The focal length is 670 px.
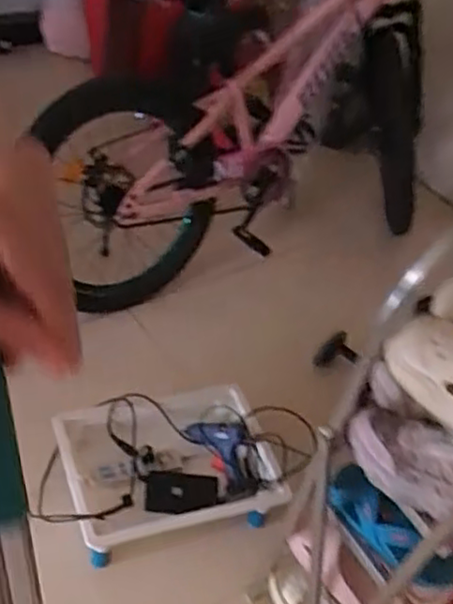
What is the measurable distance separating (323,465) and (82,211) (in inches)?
35.27

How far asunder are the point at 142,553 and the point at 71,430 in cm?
27.6

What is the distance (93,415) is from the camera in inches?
51.36

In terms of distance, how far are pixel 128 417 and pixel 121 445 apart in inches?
2.45

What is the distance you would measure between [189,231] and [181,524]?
789mm

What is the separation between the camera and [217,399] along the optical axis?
135.1 cm

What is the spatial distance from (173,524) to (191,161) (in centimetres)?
78.3

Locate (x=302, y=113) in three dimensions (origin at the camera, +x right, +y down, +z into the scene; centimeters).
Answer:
(18.0, -44.2, 172.5)

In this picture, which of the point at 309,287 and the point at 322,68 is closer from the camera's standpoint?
the point at 322,68

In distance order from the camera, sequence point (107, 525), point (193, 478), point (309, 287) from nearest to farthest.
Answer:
point (107, 525) → point (193, 478) → point (309, 287)

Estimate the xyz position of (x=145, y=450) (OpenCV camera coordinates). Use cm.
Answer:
(-15.9, 29.2, 127.6)

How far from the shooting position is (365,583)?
0.940 meters

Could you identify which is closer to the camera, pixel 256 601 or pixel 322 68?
pixel 256 601

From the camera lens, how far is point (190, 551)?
1.201 m

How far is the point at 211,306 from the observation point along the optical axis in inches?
71.73

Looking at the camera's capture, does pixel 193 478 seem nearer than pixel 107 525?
No

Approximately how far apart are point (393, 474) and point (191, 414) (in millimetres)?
626

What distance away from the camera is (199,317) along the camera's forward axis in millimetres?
1827

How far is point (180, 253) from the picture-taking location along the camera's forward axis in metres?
1.734

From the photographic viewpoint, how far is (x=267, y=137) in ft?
5.419

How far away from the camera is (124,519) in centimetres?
115.7

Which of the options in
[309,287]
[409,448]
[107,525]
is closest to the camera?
[409,448]

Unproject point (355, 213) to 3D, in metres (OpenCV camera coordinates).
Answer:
(0.351, -0.232, 1.910)
